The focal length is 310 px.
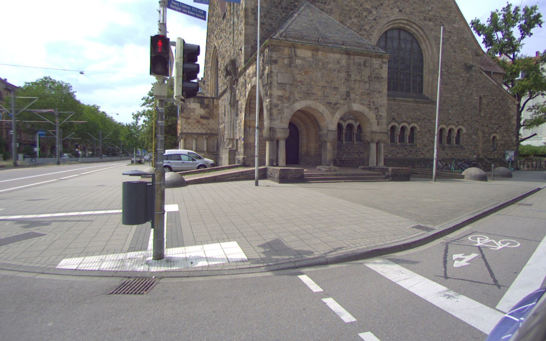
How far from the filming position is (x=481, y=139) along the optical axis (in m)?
31.2

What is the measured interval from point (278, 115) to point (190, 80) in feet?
36.6

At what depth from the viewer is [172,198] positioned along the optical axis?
32.3 feet

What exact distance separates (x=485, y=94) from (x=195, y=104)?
28198mm

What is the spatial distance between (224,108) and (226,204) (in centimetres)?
1643

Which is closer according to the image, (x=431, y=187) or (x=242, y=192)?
(x=242, y=192)

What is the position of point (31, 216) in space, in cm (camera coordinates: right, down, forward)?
(-565, 105, 720)

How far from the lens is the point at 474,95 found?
2907 centimetres

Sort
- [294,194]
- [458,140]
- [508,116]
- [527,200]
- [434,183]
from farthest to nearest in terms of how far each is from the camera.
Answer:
[508,116]
[458,140]
[434,183]
[527,200]
[294,194]

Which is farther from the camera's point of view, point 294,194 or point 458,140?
point 458,140

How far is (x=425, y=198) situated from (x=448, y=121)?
21.7 meters

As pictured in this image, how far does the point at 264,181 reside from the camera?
562 inches

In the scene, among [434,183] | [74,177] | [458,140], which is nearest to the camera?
[434,183]

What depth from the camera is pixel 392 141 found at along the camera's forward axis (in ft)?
87.2

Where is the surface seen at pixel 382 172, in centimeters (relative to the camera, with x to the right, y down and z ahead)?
(564, 12, 1626)

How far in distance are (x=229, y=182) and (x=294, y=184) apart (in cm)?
289

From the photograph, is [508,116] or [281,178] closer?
[281,178]

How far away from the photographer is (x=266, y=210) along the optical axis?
7.97 m

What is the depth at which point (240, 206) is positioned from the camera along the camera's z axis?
850 centimetres

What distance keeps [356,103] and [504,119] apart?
2410cm

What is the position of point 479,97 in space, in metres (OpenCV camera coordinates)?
(19.12, -6.56, 29.32)

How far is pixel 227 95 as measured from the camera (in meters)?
23.3

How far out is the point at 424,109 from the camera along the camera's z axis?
27.3m
